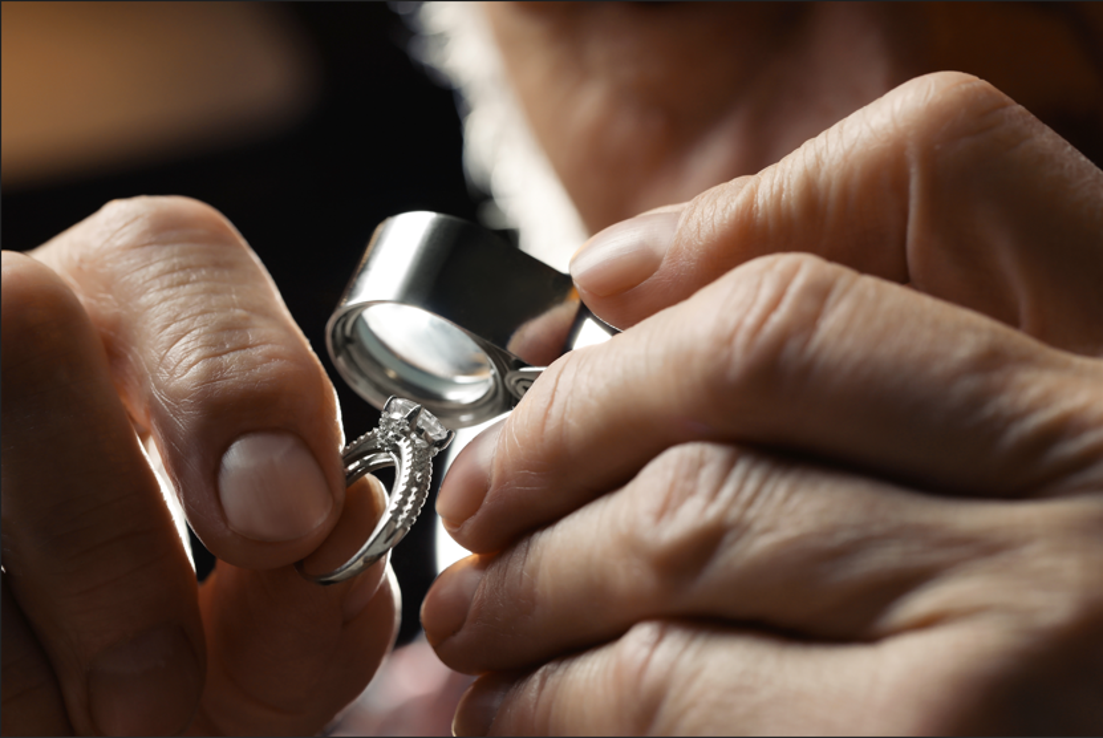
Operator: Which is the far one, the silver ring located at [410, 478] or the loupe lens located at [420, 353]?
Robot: loupe lens
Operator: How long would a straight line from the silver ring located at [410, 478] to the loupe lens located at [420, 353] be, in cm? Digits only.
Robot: 3.5
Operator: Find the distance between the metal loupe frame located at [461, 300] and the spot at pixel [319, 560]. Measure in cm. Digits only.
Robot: 3.7
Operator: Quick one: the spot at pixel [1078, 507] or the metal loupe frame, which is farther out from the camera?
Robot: metal loupe frame
